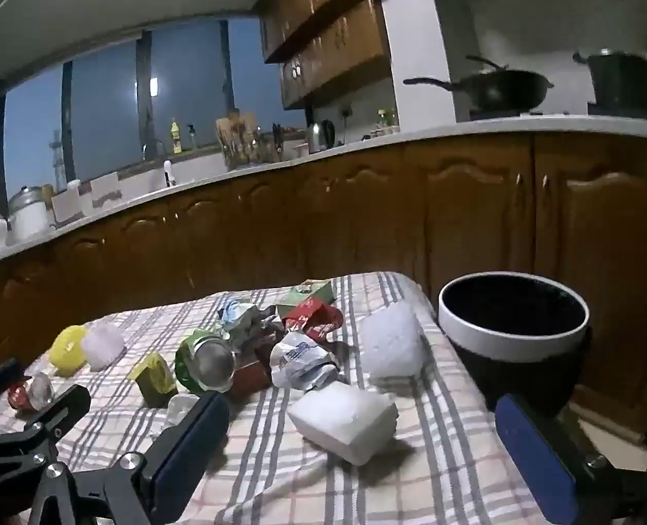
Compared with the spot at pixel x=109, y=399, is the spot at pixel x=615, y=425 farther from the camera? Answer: Yes.
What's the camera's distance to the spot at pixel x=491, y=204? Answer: Somewhere near 73.0cm.
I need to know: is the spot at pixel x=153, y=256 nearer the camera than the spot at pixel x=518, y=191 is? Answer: No.
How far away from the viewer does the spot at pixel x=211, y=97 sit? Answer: Looks like 197.4cm.
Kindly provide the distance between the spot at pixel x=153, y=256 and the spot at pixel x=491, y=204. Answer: Best guess: 143.2cm.
